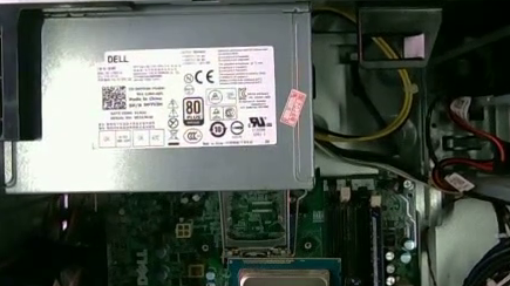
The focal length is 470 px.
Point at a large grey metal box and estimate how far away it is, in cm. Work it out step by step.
Position in the image: (74, 158)
Opposite edges: (42, 100), (311, 96)
Apparent size = sqrt((311 - 42)**2 + (100 - 96)**2) = 269 px
Real size ~ 11.6 cm
Depth = focal length * real size / apparent size = 470 * 11.6 / 269 = 20.3 cm
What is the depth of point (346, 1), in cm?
19.6
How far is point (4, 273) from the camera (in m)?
0.21
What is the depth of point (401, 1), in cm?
19.7
